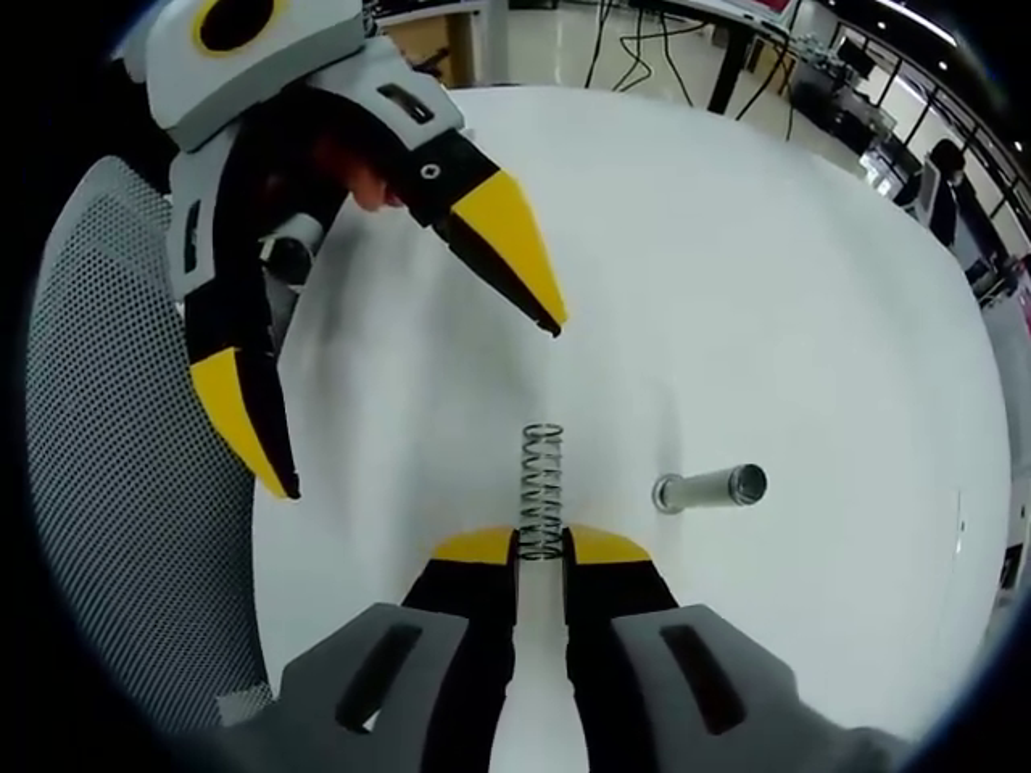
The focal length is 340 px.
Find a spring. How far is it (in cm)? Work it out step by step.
Position in the image: (542, 438)
Edges: (521, 491), (561, 492)
Apparent size = sqrt((561 - 521)^2 + (492 - 491)^2) = 40 px
True size ≈ 1.5 cm
Depth = focal length * true size / apparent size = 340 * 1.5 / 40 = 12.8 cm
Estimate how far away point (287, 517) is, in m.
0.123
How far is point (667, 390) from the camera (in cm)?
14.4
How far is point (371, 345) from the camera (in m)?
0.154
